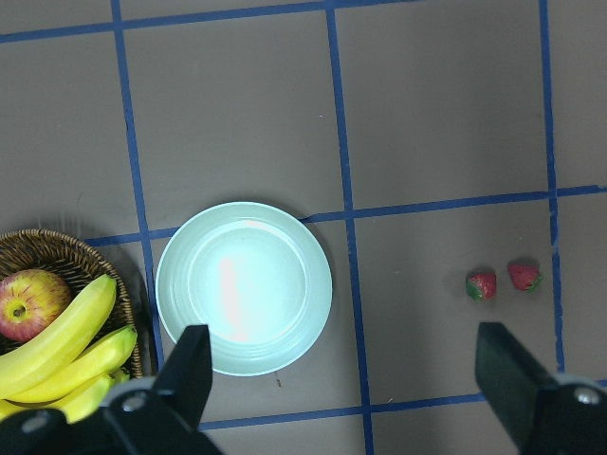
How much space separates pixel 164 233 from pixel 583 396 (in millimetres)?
476

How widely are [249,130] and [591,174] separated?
1.318 feet

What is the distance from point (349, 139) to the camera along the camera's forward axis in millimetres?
509

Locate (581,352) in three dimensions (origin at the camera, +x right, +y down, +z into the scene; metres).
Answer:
(0.329, 0.154, 0.538)

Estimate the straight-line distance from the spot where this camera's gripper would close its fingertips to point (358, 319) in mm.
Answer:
378

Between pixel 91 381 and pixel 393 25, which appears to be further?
pixel 393 25

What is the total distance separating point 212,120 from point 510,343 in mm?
440

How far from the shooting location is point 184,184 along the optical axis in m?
0.509

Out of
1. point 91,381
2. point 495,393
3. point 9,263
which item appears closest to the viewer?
point 495,393

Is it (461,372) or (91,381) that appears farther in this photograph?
(461,372)

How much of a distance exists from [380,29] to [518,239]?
0.953 ft

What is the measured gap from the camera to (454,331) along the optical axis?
53.2 cm

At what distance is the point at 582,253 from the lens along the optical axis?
0.527m

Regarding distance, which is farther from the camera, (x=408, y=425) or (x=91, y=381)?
(x=408, y=425)

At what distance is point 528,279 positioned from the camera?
0.499 m

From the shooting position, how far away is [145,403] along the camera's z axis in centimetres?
9.9

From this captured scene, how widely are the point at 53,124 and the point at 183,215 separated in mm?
177

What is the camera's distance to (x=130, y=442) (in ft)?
0.277

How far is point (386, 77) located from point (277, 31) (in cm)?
13.3

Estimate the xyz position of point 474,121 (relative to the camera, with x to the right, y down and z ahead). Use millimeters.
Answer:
(188, -120, 510)

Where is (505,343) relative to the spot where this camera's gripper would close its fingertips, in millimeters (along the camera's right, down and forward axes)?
(44, -5, -33)

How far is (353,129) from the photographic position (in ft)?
1.666

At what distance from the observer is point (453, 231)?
52.1 centimetres

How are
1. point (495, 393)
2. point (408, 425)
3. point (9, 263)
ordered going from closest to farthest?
point (495, 393), point (9, 263), point (408, 425)

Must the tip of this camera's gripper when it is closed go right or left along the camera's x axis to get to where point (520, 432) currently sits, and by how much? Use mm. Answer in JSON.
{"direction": "right", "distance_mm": 41}

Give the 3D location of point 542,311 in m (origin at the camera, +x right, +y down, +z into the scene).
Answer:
(0.277, 0.103, 0.532)

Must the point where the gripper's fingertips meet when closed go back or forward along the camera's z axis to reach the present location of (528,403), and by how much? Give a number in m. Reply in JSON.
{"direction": "back", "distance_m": 0.050}
